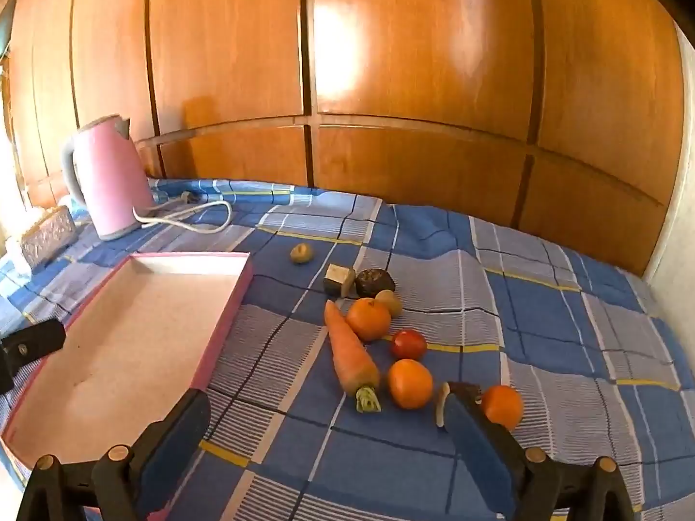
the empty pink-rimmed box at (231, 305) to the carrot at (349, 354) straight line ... 4.8 inches
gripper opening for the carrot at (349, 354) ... 1.1 inches
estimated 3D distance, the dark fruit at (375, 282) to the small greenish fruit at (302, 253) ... 3.9 inches
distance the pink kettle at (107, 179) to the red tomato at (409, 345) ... 21.6 inches
